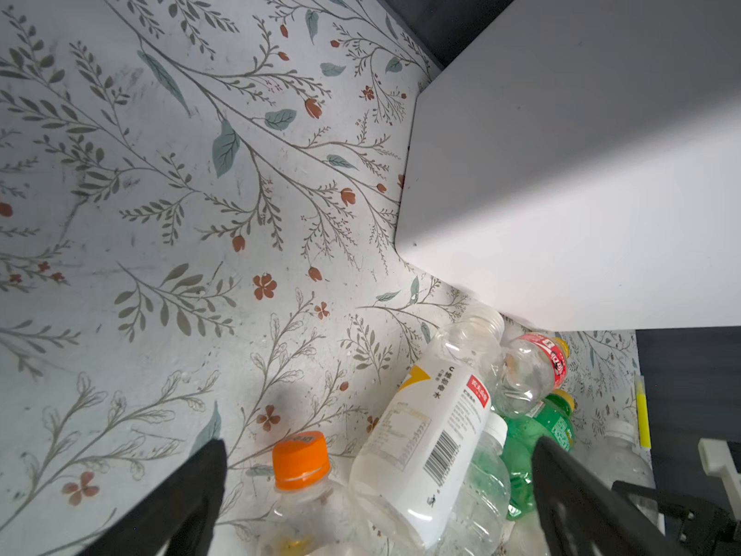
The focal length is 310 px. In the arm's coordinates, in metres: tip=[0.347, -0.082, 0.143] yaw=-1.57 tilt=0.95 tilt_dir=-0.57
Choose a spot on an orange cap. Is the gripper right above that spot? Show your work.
Orange cap: at (301, 464)
Where the gripper would land: (247, 419)
Gap right in the picture ≈ 0.018 m
Gap up in the picture ≈ -0.019 m
Picture right, in the arm's axes = (cos(yaw), sin(yaw)) = (cos(-1.57), sin(-1.57)) = (0.001, -1.000)
Picture up, in the arm's axes = (-sin(yaw), cos(yaw)) = (1.000, 0.001)
Move = gap right * picture right + gap up * picture up = 0.018 * (0.001, -1.000) + (-0.019) * (1.000, 0.001) = (-0.019, -0.018) m
Target = tip + move = (0.347, -0.082) + (-0.019, -0.018) = (0.328, -0.100) m
Distance to move = sqrt((-0.019)^2 + (-0.018)^2) = 0.026 m
Lined up (within 0.02 m)? 0.026 >= 0.02, so no
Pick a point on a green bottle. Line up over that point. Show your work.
Green bottle: at (545, 421)
Where the gripper would land: (247, 419)
Gap right in the picture ≈ 0.271 m
Gap up in the picture ≈ -0.018 m
Picture right, in the arm's axes = (cos(yaw), sin(yaw)) = (cos(-1.57), sin(-1.57)) = (0.001, -1.000)
Picture up, in the arm's axes = (-sin(yaw), cos(yaw)) = (1.000, 0.001)
Move = gap right * picture right + gap up * picture up = 0.271 * (0.001, -1.000) + (-0.018) * (1.000, 0.001) = (-0.018, -0.271) m
Target = tip + move = (0.347, -0.082) + (-0.018, -0.271) = (0.329, -0.353) m
Distance to move = sqrt((-0.018)^2 + (-0.271)^2) = 0.272 m
Lined up before the move (within 0.02 m)? 0.272 >= 0.02, so no
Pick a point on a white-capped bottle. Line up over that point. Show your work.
White-capped bottle: at (412, 460)
Where the gripper would land: (247, 419)
Gap right in the picture ≈ 0.081 m
Gap up in the picture ≈ -0.022 m
Picture right, in the arm's axes = (cos(yaw), sin(yaw)) = (cos(-1.57), sin(-1.57)) = (0.001, -1.000)
Picture up, in the arm's axes = (-sin(yaw), cos(yaw)) = (1.000, 0.001)
Move = gap right * picture right + gap up * picture up = 0.081 * (0.001, -1.000) + (-0.022) * (1.000, 0.001) = (-0.022, -0.081) m
Target = tip + move = (0.347, -0.082) + (-0.022, -0.081) = (0.325, -0.163) m
Distance to move = sqrt((-0.022)^2 + (-0.081)^2) = 0.084 m
Lined up before the move (within 0.02 m)? 0.084 >= 0.02, so no
